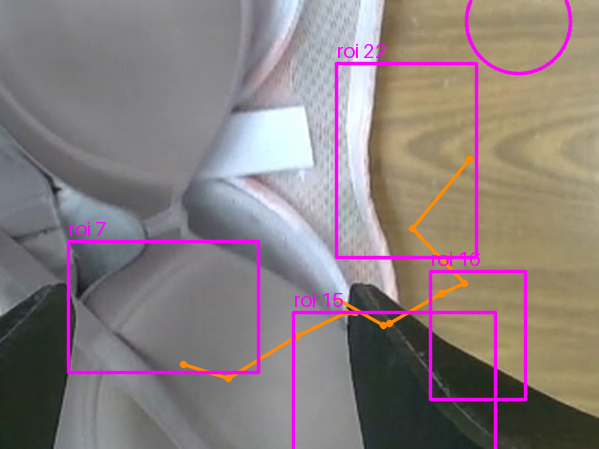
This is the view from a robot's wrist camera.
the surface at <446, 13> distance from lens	24.3 cm
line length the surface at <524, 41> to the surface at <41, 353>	18.6 cm
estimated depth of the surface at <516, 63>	24.3 cm
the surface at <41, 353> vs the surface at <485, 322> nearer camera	the surface at <41, 353>
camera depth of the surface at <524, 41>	24.0 cm
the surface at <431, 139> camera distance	25.7 cm
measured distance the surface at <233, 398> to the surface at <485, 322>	9.7 cm
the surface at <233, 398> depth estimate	26.6 cm
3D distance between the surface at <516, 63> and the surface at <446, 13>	2.8 cm
